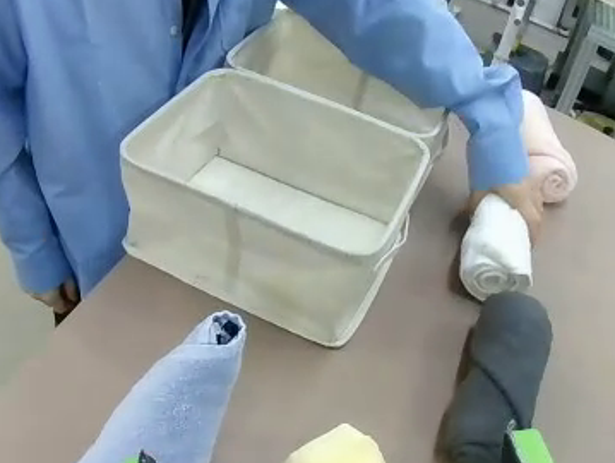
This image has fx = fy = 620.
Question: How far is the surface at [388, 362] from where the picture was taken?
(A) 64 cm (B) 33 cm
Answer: (A) 64 cm

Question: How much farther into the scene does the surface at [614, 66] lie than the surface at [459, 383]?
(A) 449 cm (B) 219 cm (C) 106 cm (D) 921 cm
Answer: (B) 219 cm

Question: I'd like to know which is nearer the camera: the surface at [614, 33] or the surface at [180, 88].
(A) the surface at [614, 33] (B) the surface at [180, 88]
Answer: (B) the surface at [180, 88]

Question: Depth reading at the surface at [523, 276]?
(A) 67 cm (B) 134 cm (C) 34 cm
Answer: (A) 67 cm

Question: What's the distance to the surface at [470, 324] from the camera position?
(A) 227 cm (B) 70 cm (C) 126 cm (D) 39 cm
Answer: (B) 70 cm

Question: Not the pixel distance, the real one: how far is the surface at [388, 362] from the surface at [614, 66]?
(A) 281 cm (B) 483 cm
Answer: (A) 281 cm

